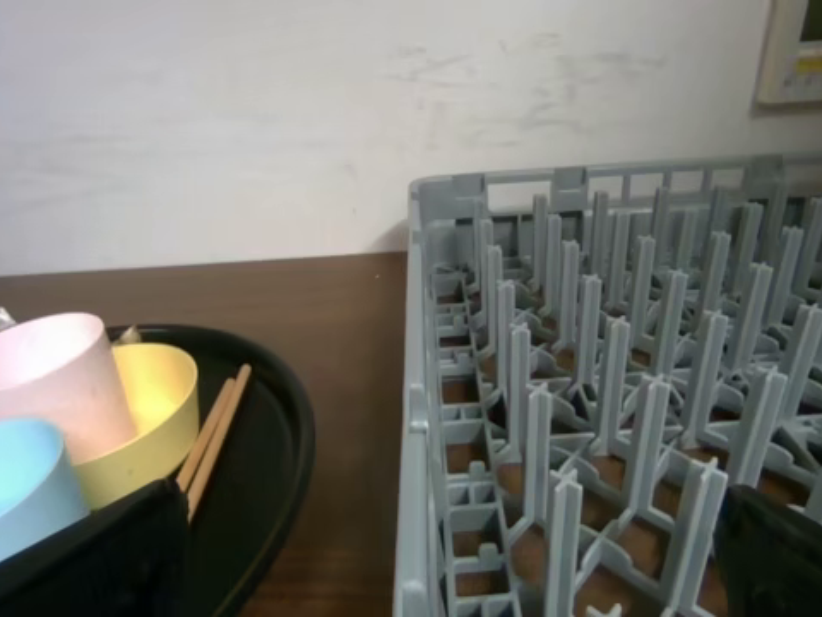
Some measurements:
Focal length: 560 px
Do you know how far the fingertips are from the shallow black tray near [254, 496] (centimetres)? 26.1
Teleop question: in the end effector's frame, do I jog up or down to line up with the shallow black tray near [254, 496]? down
